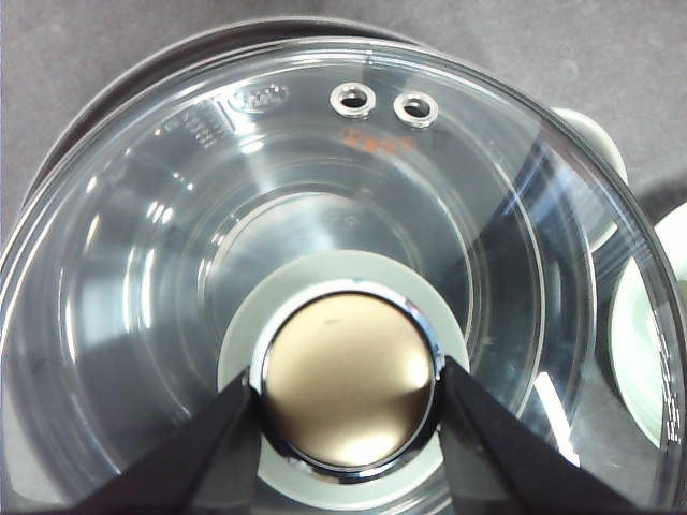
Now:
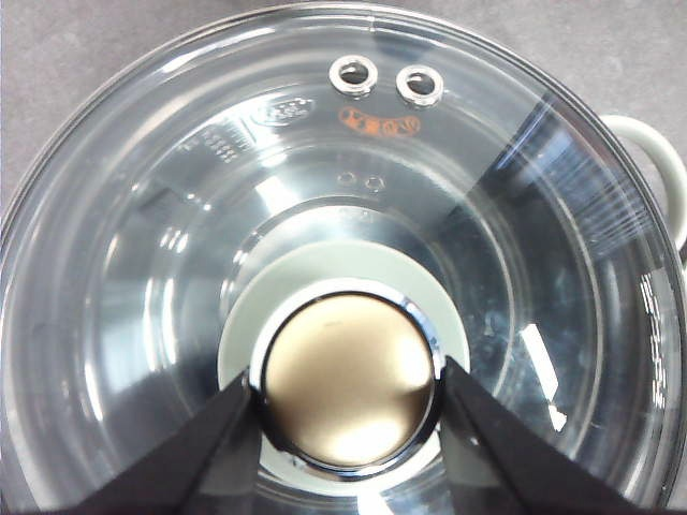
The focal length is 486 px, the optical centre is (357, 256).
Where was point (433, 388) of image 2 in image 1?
moved
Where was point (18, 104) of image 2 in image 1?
[4, 92]
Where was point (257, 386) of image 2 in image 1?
moved
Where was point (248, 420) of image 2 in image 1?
on the gripper
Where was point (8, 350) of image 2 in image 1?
out of view
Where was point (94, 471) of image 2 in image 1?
[79, 429]
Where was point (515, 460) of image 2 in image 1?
on the gripper
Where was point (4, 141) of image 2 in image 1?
out of view
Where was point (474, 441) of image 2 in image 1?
on the gripper
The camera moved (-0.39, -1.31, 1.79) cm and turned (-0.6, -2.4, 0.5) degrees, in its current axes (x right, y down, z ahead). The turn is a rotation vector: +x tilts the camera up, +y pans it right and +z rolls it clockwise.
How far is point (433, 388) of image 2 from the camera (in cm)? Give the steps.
In image 1: it moved, so can't triangulate
Depth by eye ≈ 11.2 cm
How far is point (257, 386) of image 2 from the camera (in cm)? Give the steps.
In image 1: it moved, so can't triangulate
Depth by eye ≈ 11.0 cm
